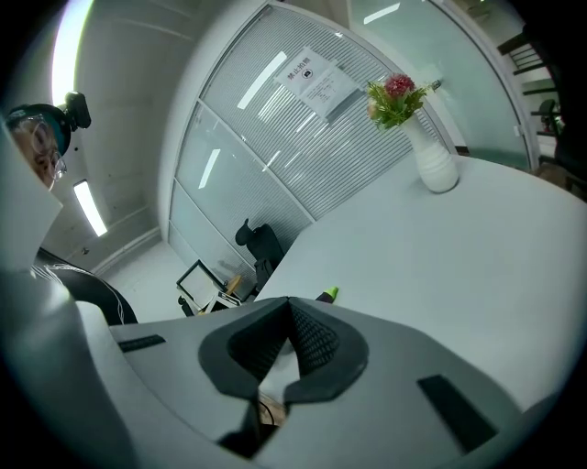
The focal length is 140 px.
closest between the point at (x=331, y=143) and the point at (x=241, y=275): the point at (x=331, y=143)
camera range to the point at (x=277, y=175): 1.06 m
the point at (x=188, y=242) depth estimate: 2.27 m
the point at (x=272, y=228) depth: 1.34 m
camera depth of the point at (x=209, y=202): 1.52 m
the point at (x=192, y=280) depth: 1.31 m
